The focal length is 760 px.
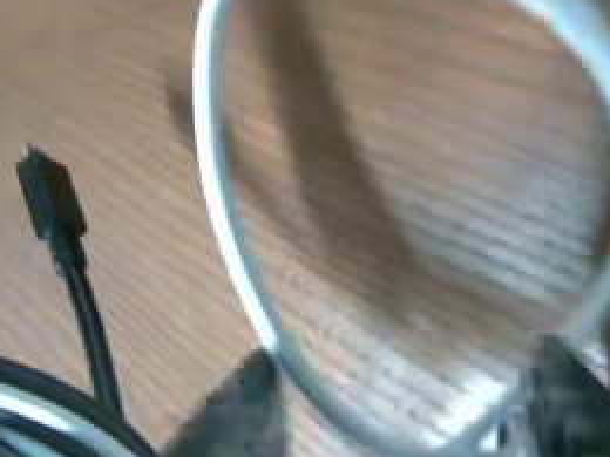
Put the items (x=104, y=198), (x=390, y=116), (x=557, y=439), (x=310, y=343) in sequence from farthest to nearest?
(x=104, y=198)
(x=310, y=343)
(x=390, y=116)
(x=557, y=439)

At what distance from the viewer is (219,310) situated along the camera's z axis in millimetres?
187

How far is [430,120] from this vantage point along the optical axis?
5.50 inches

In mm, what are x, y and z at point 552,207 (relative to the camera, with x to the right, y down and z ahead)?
(42, -4, 124)

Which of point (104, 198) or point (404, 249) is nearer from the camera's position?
point (404, 249)

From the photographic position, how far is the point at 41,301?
24.6cm

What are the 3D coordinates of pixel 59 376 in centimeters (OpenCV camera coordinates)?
(-7.2, 4.3, 24.2)

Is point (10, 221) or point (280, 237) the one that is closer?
point (280, 237)

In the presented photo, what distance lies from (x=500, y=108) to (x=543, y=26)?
0.62 inches

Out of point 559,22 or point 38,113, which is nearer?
point 559,22

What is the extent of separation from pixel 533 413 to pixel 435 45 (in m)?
0.071

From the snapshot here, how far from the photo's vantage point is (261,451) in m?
0.087

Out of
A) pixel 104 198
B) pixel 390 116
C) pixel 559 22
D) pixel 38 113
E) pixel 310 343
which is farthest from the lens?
pixel 38 113

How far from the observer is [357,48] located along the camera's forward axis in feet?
0.492

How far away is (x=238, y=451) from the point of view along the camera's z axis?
3.01 inches

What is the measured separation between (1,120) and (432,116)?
17.0cm

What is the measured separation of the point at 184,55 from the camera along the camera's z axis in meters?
0.188

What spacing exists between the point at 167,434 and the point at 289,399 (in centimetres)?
4.8

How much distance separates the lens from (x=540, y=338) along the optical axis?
5.05 inches

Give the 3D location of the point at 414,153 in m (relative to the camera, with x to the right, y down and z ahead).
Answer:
(0.021, -0.014, 0.143)

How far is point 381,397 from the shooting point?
0.155 meters

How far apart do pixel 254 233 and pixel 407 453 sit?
58 mm
